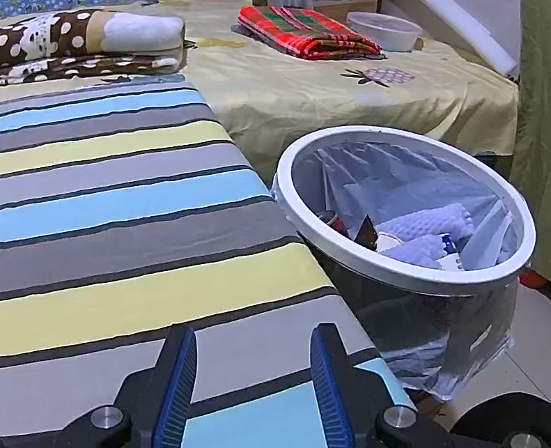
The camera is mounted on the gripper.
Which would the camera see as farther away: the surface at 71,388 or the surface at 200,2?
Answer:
surface at 200,2
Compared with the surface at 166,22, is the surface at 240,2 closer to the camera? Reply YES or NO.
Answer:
NO
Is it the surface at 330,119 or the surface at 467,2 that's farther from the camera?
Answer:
surface at 467,2
